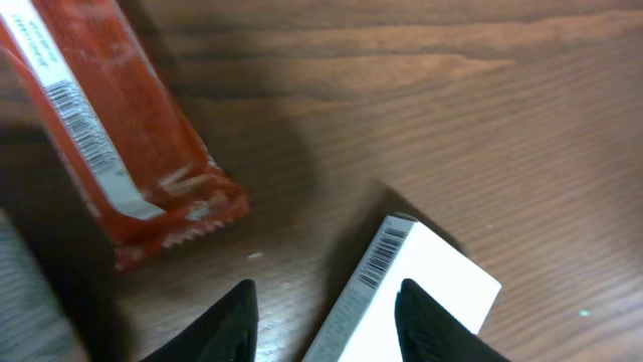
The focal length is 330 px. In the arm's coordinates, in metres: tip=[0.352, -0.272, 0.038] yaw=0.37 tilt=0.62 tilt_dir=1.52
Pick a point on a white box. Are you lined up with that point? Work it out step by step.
White box: pixel (409, 252)
Spot straight below the gripper: (291, 271)
Error right in the image ≈ 0.039 m
Error up in the image ≈ 0.010 m
Image right, in the arm's axes = (cos(yaw), sin(yaw)) = (cos(0.37), sin(0.37)) = (0.932, 0.362)
Image up, in the arm's axes = (-sin(yaw), cos(yaw)) = (-0.362, 0.932)
Move = error right * image right + error up * image up = 0.039 * (0.932, 0.362) + 0.010 * (-0.362, 0.932) = (0.033, 0.023) m
Goal = tip + move = (0.352, -0.272) + (0.033, 0.023) = (0.385, -0.249) m
Length of the move = sqrt(0.033^2 + 0.023^2) = 0.040 m
Lined up (within 0.02 m)? 0.040 >= 0.02, so no
